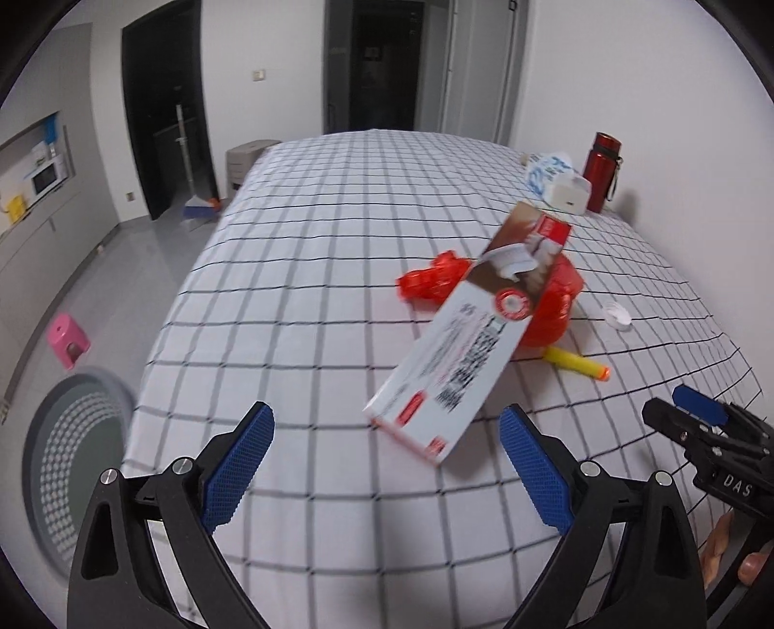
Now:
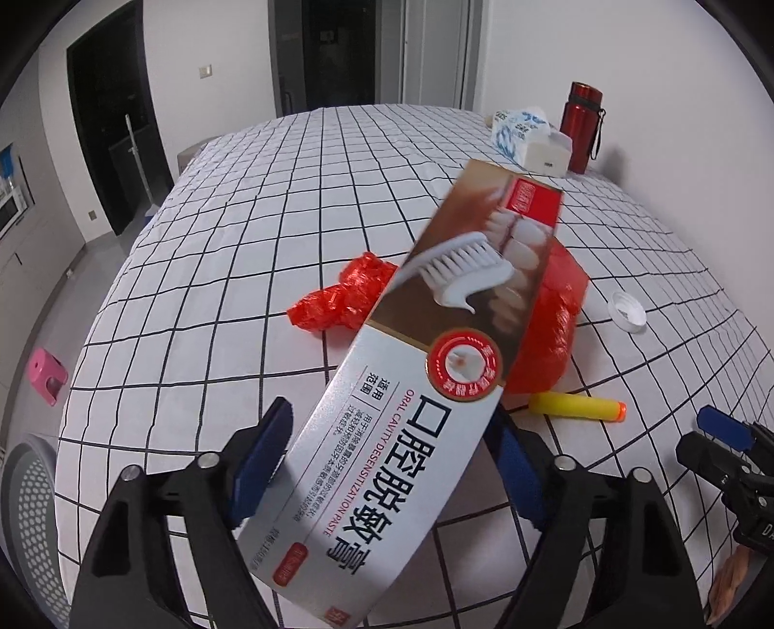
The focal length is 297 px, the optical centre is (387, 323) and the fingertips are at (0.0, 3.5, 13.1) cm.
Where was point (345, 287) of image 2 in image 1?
[436, 269]
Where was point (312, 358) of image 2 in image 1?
[404, 314]
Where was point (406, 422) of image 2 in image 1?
[484, 327]
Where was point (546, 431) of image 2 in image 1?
[554, 374]
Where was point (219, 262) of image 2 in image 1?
[319, 246]
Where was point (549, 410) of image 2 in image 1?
[555, 359]
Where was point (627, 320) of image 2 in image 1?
[616, 321]
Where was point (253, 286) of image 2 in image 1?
[352, 266]
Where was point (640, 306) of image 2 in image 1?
[628, 313]
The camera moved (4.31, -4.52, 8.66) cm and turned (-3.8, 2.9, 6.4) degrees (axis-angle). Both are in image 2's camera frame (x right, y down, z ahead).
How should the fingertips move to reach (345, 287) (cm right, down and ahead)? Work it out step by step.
In image 1: (436, 269)
Lens distortion: small
With the camera's turn undone = (436, 269) rotated by (3.8, -2.9, -6.4) degrees = (414, 244)
Parallax in x = 414 - 345 = 69 px
Pixels from centre = 414 - 387 = 27 px
Depth = (focal length * move right - pixels from centre * move ahead) / parallax = (297 * 4.31 - 27 * 8.66) / 69 = (1280.07 - 233.82) / 69 = 1046.25 / 69 = 15.2 cm
Right of the camera = (x - centre x) * depth / focal length = (345 - 387) * 15.2 / 297 = -2.1 cm
Down from the camera = (y - centre y) * depth / focal length = (287 - 323) * 15.2 / 297 = -1.8 cm
From the fingertips = (right, down, depth) - fingertips = (-2.1, -1.8, 15.2) - (0.0, 3.5, 13.1) = (-2.1, -5.3, 2.1) cm
If I closed now, would that point be between the fingertips? no
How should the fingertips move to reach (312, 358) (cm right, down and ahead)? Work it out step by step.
In image 1: (404, 314)
Lens distortion: small
With the camera's turn undone = (404, 314) rotated by (3.8, -2.9, -6.4) degrees = (387, 293)
Parallax in x = 387 - 312 = 75 px
Pixels from centre = 387 - 387 = 0 px
Depth = (focal length * move right - pixels from centre * move ahead) / parallax = (297 * 4.31 - 0 * 8.66) / 75 = (1280.07 - 0) / 75 = 1280.07 / 75 = 17.1 cm
Right of the camera ≈ -4.5 cm
Down from the camera ≈ 2.1 cm
From the fingertips = (right, down, depth) - fingertips = (-4.5, 2.1, 17.1) - (0.0, 3.5, 13.1) = (-4.5, -1.4, 4.0) cm
If I closed now, would that point be between the fingertips? no
